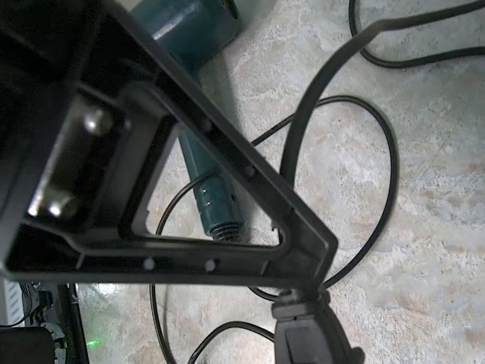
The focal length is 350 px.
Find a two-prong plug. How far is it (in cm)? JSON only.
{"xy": [319, 361], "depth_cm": 9.6}
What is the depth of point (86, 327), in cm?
38.0
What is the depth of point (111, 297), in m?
0.369
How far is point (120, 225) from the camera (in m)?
0.093
